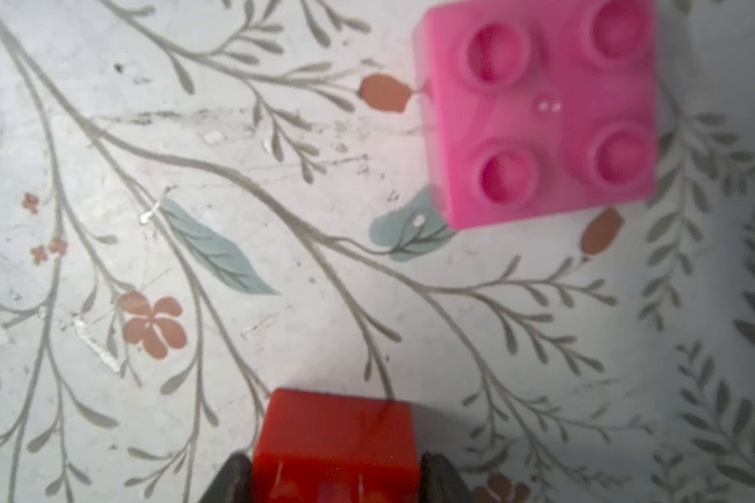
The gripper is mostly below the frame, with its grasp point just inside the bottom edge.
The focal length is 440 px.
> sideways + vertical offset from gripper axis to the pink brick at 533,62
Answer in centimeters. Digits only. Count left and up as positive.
[-2.8, 7.9]
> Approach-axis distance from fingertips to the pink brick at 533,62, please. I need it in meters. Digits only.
0.006
